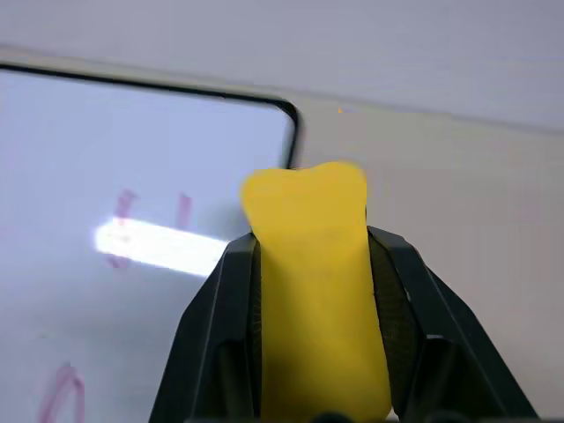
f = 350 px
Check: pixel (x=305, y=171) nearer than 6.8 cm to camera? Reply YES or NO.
NO
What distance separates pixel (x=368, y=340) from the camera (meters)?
0.079 m
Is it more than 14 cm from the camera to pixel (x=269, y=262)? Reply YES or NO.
NO
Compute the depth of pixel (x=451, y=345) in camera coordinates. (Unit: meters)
0.061 m
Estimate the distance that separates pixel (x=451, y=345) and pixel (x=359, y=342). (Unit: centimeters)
2.2 cm
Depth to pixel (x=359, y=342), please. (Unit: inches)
3.1 in
